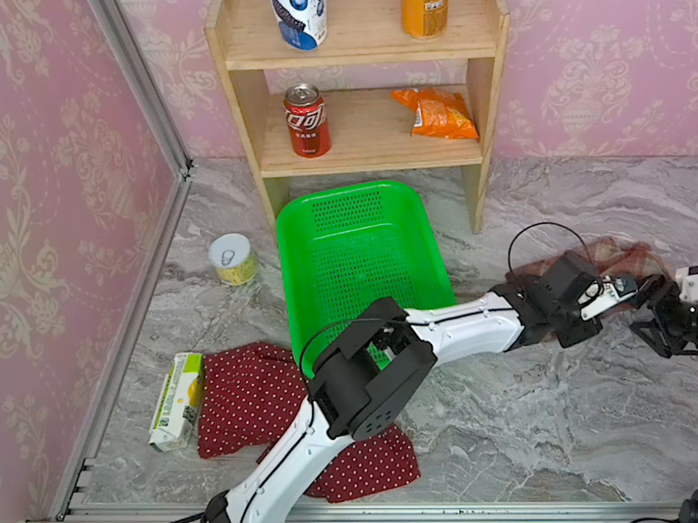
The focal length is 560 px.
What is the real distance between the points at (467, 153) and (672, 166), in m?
0.553
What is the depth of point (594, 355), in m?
0.943
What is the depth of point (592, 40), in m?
1.029
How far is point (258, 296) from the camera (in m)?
1.021
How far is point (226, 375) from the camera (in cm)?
89.2
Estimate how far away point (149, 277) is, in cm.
109.7
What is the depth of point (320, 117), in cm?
87.4
